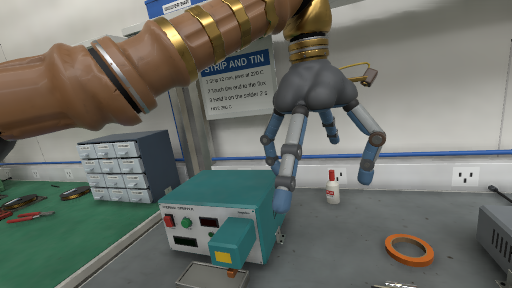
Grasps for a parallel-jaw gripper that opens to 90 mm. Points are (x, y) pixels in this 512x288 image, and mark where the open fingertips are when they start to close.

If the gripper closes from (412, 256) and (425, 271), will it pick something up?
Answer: Yes

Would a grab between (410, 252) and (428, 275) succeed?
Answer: Yes

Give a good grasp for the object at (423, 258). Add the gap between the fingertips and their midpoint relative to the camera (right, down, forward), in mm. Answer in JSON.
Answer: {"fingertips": [[379, 243], [399, 248]], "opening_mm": 36, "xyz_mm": [291, 223, 481]}

